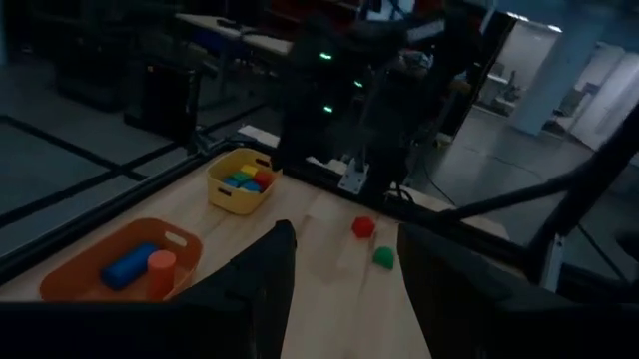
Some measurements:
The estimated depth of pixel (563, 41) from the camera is 4.03m.
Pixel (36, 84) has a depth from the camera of 2.65m.
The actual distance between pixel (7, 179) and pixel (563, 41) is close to 5.55m.
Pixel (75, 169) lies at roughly 1.90m from the camera.
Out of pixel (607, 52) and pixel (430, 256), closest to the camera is pixel (430, 256).
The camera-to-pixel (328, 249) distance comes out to 0.57m.
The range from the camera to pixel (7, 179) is 1.67m.
